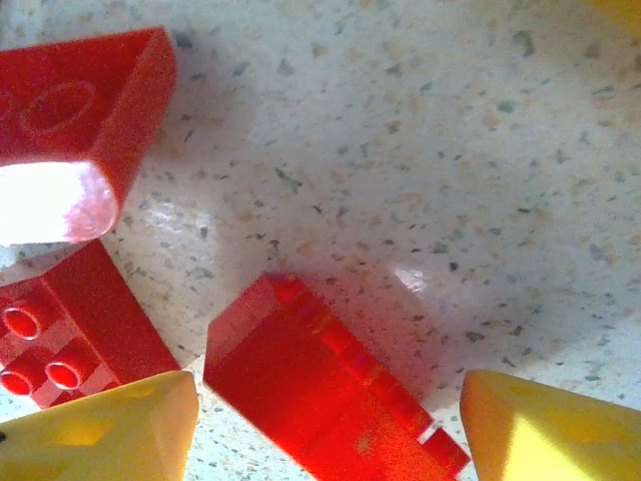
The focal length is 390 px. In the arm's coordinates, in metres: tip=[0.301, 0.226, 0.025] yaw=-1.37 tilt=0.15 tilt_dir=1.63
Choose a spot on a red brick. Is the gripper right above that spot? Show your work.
Red brick: pixel (300, 366)
Spot straight below the gripper: (327, 390)
Offset right in the image ≈ -0.004 m
Offset up in the image ≈ 0.017 m
Image right, in the arm's axes = (cos(yaw), sin(yaw)) = (cos(-1.37), sin(-1.37)) = (0.199, -0.980)
Image up, in the arm's axes = (-sin(yaw), cos(yaw)) = (0.980, 0.199)
Move = offset right × image right + offset up × image up = -0.004 × (0.199, -0.980) + 0.017 × (0.980, 0.199) = (0.016, 0.007) m
Target = tip + move = (0.301, 0.226) + (0.016, 0.007) = (0.317, 0.233) m
Length of the move = √(0.016² + 0.007²) = 0.017 m
Lined up (within 0.02 m)? 0.017 < 0.02, so yes
